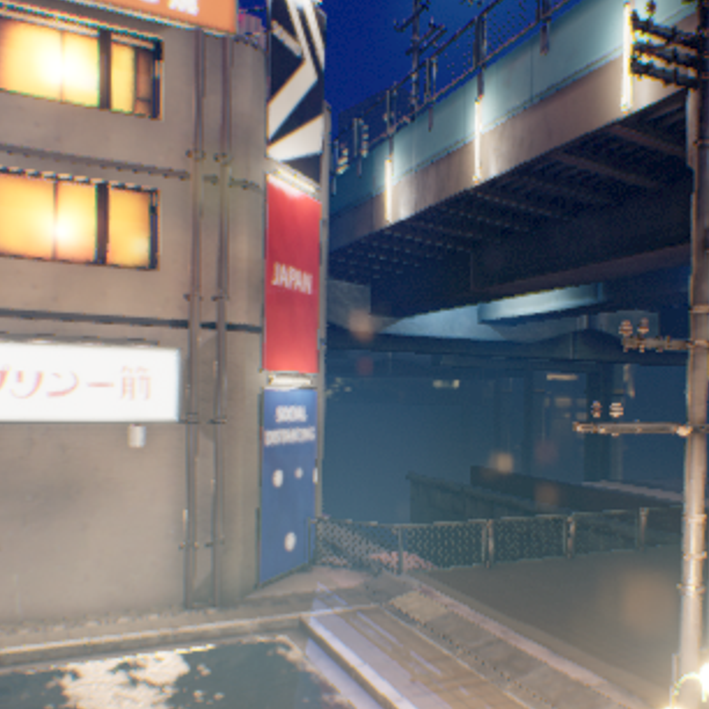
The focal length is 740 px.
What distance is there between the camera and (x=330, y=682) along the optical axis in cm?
1167

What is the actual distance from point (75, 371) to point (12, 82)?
5645 millimetres

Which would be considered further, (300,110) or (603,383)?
(603,383)

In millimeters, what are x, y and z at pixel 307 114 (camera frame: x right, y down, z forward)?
(-1016, -5702, 18503)

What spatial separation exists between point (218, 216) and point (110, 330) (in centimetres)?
319

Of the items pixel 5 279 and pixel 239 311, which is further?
pixel 239 311

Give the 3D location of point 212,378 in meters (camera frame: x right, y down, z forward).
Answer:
(-2.85, 0.55, 15.83)

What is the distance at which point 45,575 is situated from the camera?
47.8 ft

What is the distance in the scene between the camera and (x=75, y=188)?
15.6m

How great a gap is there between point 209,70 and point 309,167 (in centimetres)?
338

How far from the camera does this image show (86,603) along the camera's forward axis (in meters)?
14.8

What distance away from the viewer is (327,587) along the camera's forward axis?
16670 millimetres

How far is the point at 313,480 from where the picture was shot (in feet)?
61.5

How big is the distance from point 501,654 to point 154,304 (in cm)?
945

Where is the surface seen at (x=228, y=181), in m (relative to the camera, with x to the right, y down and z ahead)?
(-2.45, -3.45, 15.75)

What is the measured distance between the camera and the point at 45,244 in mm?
15403

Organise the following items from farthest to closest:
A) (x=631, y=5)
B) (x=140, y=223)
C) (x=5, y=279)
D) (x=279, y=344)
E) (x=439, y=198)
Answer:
(x=439, y=198) → (x=279, y=344) → (x=140, y=223) → (x=5, y=279) → (x=631, y=5)

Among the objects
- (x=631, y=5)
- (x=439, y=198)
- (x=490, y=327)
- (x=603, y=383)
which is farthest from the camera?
(x=603, y=383)

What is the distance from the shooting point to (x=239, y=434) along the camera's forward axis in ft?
52.4

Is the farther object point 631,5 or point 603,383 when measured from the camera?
point 603,383

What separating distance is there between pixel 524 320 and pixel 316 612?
21439 millimetres

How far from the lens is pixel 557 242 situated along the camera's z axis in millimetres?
19946

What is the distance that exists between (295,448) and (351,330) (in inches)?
571
